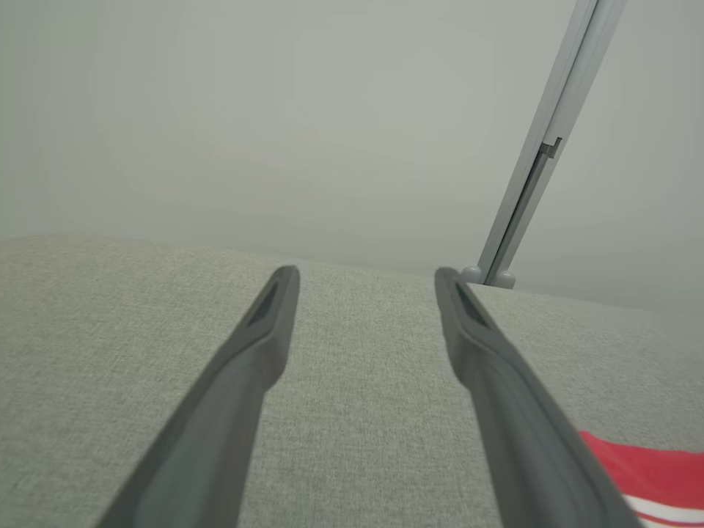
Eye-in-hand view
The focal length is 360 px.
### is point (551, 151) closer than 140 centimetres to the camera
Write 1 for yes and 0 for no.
1

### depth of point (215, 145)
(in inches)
23.9 inches.

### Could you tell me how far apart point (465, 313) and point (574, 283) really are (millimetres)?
749 millimetres.

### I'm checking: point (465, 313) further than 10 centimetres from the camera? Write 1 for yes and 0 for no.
0

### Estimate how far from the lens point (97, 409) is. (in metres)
0.202 metres.

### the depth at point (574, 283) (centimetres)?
69.9 centimetres.

